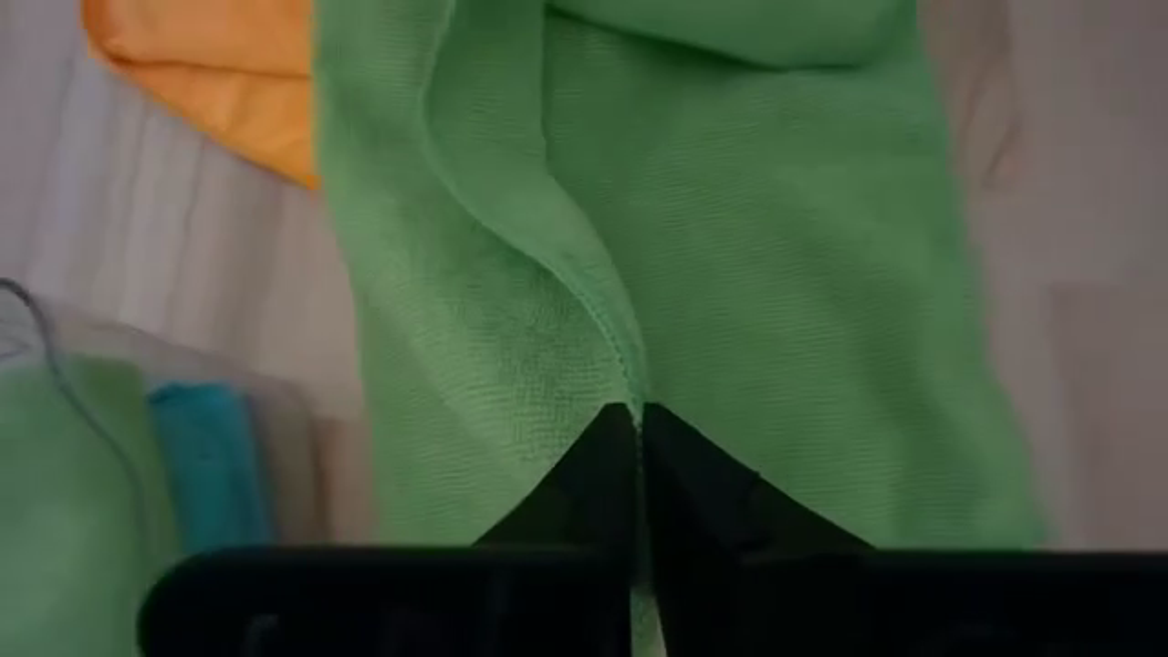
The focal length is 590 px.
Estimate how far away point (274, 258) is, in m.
0.26
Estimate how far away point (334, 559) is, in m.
0.03
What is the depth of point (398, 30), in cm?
18.0
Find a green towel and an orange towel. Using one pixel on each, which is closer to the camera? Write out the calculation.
Green towel: pixel (639, 179), depth ≈ 22.3 cm
Orange towel: pixel (212, 53), depth ≈ 27.9 cm
Depths: 22.3 < 27.9
Closer to the camera: green towel
